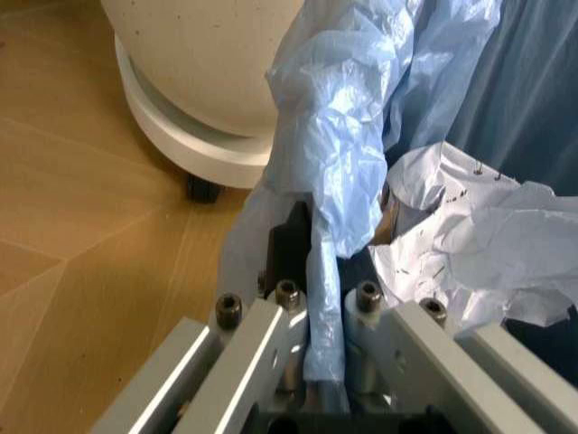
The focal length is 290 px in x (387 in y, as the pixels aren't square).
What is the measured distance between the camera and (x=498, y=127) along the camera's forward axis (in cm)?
19.5

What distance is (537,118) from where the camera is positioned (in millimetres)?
180

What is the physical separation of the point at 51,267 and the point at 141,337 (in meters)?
0.145

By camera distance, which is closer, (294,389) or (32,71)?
(294,389)

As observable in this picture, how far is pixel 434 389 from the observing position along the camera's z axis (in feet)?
0.224

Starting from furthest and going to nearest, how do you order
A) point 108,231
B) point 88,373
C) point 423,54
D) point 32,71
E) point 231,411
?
point 32,71 > point 108,231 > point 88,373 > point 423,54 > point 231,411

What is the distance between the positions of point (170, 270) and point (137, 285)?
45 mm

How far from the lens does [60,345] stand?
36.5 cm

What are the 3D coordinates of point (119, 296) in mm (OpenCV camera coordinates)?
(-228, 80, 399)

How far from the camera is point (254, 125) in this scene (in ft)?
1.124

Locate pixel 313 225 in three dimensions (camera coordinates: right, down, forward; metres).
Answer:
(0.010, 0.002, 0.103)

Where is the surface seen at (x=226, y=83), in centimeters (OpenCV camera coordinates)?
(-6.1, -10.2, 29.6)

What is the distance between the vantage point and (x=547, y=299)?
19.6 cm

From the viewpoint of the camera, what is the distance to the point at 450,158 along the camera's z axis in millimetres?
206

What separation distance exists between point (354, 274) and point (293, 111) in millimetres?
51

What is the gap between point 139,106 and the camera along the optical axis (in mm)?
399

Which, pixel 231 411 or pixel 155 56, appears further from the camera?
pixel 155 56

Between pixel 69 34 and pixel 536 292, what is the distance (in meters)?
0.719

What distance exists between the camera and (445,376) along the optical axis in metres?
0.064

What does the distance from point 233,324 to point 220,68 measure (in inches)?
9.48

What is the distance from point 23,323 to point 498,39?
528 millimetres

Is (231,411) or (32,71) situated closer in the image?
(231,411)

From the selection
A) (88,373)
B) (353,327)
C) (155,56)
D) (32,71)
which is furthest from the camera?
(32,71)
